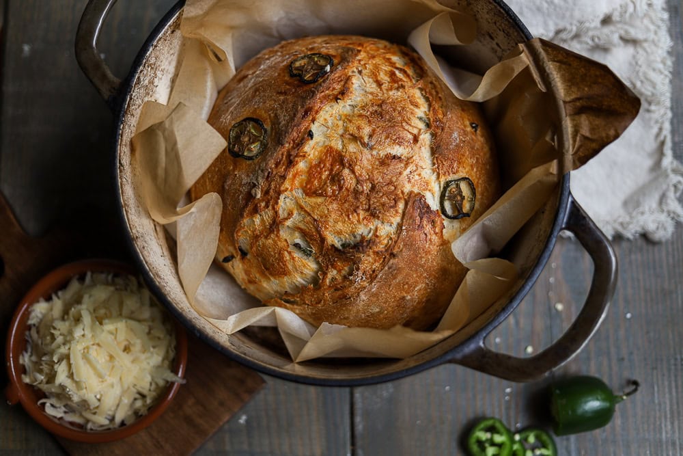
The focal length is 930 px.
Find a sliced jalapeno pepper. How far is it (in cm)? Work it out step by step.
Location: (583, 404)
Endpoints: (551, 413), (637, 388)
Apparent size = √((637 − 551)² + (413 − 388)²) = 90 px
Actual size ≈ 7.2 cm
Depth = focal length × actual size ÷ apparent size = 930 × 7.2 ÷ 90 = 74.4 cm
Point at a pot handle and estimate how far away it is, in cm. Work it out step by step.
Location: (579, 325)
Endpoints: (504, 377), (610, 245)
Apparent size = √((610 − 504)² + (377 − 245)²) = 169 px
Actual size ≈ 10.9 cm
Depth = focal length × actual size ÷ apparent size = 930 × 10.9 ÷ 169 = 60.0 cm
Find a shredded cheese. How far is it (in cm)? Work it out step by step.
Location: (99, 352)
Endpoints: (70, 422), (130, 277)
Apparent size = √((130 − 70)² + (422 − 277)²) = 157 px
Actual size ≈ 11.9 cm
Depth = focal length × actual size ÷ apparent size = 930 × 11.9 ÷ 157 = 70.5 cm
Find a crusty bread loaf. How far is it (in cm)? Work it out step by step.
Location: (346, 181)
Endpoints: (286, 42), (412, 326)
Apparent size = √((412 − 286)² + (326 − 42)²) = 311 px
Actual size ≈ 20.9 cm
Depth = focal length × actual size ÷ apparent size = 930 × 20.9 ÷ 311 = 62.5 cm
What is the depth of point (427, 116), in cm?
63.5
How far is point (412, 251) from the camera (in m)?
0.619
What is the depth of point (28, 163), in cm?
77.1
